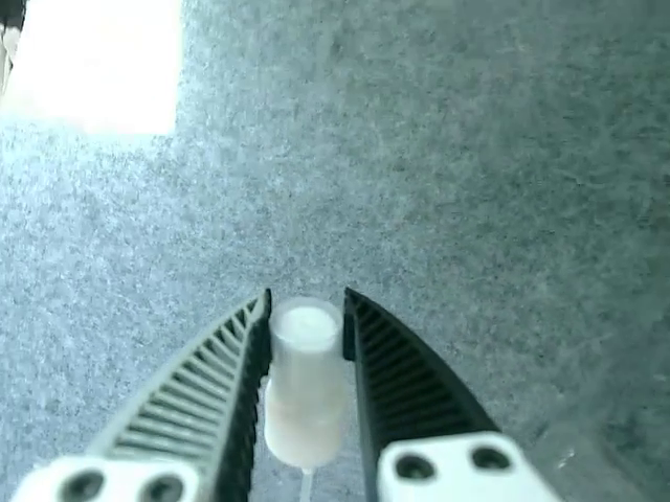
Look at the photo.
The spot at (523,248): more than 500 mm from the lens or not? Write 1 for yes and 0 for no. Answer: 0
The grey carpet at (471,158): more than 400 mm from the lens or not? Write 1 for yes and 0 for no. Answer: 0
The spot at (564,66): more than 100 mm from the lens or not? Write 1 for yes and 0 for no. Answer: 1
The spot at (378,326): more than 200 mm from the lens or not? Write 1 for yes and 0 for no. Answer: 0
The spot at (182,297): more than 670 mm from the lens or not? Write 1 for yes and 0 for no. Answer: 0
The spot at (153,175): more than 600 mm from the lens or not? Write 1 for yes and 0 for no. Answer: 0
